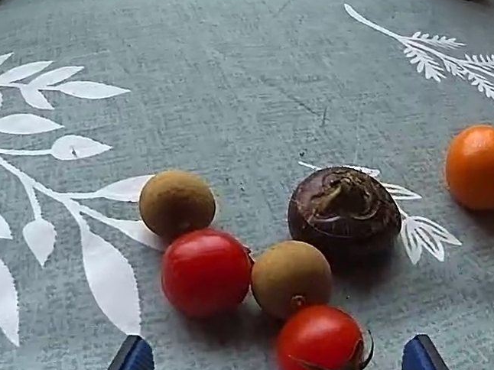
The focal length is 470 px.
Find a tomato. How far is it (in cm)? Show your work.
Location: (204, 267)
Edge pixels: (161, 273), (250, 273)
Span in the image = 250 - 161 = 89 px
Physical span ≈ 2.8 cm
Distance from the camera = focal length × physical span / span in the image = 470 × 2.8 / 89 = 14.8 cm
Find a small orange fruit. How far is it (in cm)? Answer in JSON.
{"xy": [480, 157], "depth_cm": 18.7}
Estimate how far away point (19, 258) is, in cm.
16.3
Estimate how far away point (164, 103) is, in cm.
23.6
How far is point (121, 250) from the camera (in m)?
0.17
